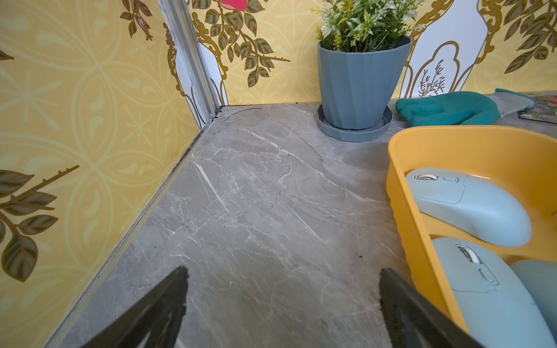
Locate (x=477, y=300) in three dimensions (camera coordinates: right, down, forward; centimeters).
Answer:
(13.5, 8.5, 13.3)

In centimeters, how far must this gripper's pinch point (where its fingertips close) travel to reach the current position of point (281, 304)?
10.5

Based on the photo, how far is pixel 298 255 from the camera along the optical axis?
0.21 metres

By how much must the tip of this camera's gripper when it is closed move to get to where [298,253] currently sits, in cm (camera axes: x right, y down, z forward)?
(2.0, 3.5, 11.3)

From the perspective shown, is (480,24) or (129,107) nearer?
(129,107)

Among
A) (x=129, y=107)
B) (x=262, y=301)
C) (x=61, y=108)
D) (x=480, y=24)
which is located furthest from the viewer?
(x=480, y=24)

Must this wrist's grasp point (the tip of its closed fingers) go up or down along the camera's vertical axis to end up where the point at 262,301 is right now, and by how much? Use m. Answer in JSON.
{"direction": "down", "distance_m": 0.065}

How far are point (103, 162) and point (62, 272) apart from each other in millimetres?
132

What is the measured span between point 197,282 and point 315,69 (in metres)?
0.43

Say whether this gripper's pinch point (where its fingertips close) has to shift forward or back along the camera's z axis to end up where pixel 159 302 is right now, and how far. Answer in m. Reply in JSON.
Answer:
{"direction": "back", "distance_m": 0.020}

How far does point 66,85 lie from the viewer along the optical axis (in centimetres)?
23.4

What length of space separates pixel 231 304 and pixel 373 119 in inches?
12.35

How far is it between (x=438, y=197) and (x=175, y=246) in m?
0.30

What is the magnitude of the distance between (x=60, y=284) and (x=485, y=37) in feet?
2.48

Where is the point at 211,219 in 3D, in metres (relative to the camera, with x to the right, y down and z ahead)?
(-0.089, 0.061, 0.253)

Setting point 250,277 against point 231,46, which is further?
point 231,46

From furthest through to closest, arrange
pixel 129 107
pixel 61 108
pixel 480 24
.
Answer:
1. pixel 480 24
2. pixel 129 107
3. pixel 61 108

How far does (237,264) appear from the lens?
207 millimetres

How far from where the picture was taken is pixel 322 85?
1.052 ft

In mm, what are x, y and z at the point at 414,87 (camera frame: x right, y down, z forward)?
(300, -171, 436)

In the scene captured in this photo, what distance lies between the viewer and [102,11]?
0.27 metres

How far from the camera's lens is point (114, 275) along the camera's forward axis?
0.21 m

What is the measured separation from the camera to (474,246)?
16.9 cm

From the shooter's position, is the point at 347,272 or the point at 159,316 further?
the point at 347,272

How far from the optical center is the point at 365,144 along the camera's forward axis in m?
0.32

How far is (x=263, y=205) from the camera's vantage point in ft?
0.85

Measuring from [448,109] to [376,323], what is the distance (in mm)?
351
